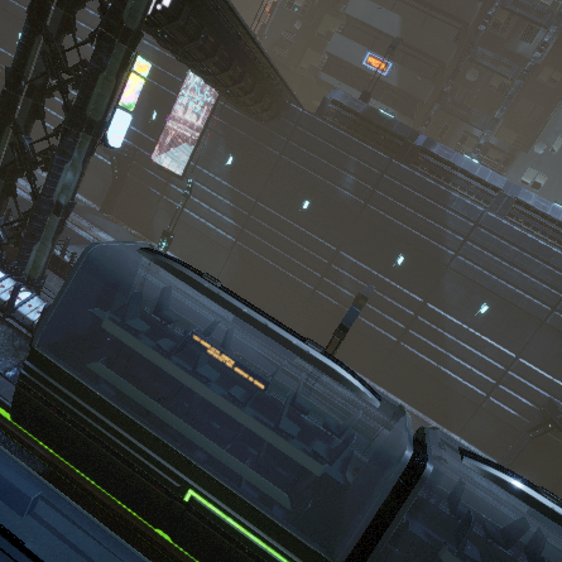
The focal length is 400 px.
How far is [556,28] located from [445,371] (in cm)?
2638

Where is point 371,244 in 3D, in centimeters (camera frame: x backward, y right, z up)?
(-2406, 552, 214)

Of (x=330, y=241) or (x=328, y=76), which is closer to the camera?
(x=330, y=241)

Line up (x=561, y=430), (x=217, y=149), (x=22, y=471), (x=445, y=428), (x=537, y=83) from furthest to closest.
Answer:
(x=537, y=83) > (x=217, y=149) > (x=445, y=428) > (x=561, y=430) > (x=22, y=471)

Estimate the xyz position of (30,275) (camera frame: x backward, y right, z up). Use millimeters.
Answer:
(-15155, -8962, 134)

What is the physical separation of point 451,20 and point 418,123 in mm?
7234

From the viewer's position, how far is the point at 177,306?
807 inches

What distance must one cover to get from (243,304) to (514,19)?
3648 cm

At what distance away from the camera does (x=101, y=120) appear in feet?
45.7

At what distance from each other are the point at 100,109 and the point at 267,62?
28.9ft

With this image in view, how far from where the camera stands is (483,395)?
893 inches

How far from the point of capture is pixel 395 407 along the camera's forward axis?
22.7 m

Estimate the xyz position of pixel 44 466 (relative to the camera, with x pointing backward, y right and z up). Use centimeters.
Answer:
(-1037, -594, -473)

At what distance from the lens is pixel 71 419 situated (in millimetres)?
9081

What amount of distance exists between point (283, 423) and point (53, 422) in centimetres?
526

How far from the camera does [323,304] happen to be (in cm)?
2499

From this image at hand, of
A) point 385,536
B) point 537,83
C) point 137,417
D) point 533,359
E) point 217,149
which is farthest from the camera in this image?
point 537,83

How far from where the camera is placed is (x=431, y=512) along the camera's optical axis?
8.68m

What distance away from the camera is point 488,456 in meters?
22.8

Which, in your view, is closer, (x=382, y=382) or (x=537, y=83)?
(x=382, y=382)

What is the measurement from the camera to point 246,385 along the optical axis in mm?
9757

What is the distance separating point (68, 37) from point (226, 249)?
17696 millimetres

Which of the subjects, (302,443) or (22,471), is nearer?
(302,443)
